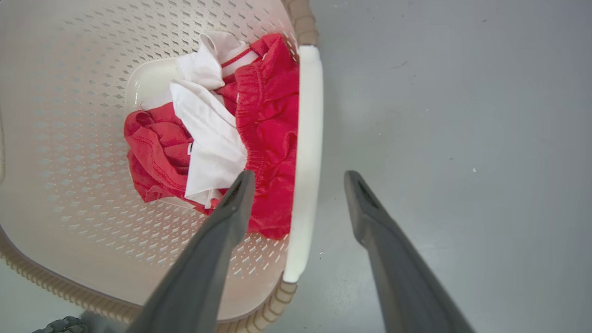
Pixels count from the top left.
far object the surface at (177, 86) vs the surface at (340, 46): the surface at (340, 46)
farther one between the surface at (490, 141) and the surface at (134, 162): the surface at (134, 162)
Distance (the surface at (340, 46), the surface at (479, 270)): 31.3 cm
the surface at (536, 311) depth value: 25.8 cm
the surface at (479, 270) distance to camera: 26.5 cm
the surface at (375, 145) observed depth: 26.9 cm
